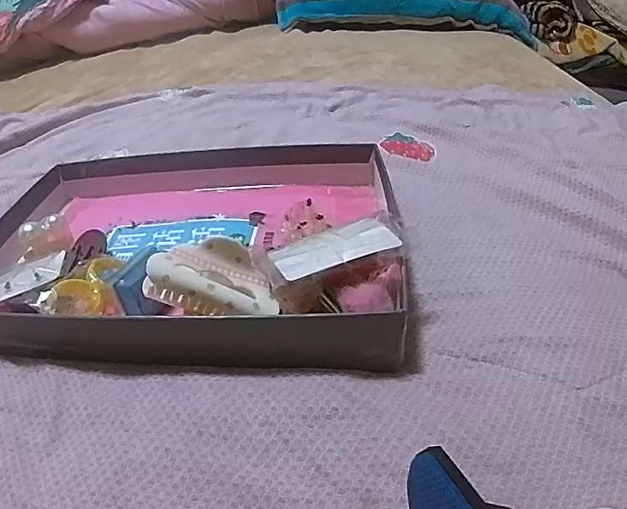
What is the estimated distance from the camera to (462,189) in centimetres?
44.5

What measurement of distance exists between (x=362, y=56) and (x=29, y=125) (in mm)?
595

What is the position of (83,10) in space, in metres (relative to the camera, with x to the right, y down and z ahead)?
(-0.556, -0.650, 1.173)

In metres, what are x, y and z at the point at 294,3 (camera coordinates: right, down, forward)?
(-0.018, -0.608, 1.183)

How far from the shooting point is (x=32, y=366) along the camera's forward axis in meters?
0.280

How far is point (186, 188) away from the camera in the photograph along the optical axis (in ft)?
1.541

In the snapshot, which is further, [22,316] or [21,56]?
[21,56]

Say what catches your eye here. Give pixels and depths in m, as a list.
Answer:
- shallow dark box (173, 343): 0.274 m

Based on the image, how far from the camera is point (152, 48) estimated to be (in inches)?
47.30

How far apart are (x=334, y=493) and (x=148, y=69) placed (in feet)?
3.212

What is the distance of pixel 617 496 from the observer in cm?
19.9

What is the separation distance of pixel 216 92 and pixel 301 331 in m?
0.524

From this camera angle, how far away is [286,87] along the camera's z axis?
28.70 inches

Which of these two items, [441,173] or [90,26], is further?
[90,26]

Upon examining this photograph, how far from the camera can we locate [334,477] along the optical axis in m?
0.222

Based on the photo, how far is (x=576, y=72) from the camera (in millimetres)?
1477

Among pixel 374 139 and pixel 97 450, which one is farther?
pixel 374 139

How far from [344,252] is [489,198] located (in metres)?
0.197
